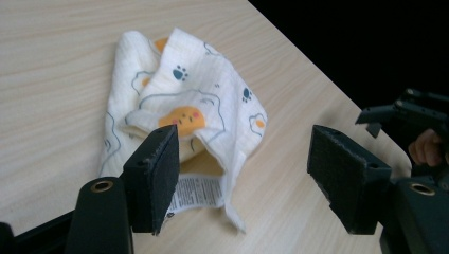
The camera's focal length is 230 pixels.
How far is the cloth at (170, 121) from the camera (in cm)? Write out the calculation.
Actual size ≈ 14.3 cm
Edge pixels: (108, 108), (261, 140)
Apparent size = √((261 − 108)² + (140 − 108)²) = 156 px
Depth = focal length × actual size ÷ apparent size = 230 × 14.3 ÷ 156 = 21.1 cm
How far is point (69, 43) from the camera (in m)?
0.221
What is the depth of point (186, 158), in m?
0.194
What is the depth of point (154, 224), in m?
0.071
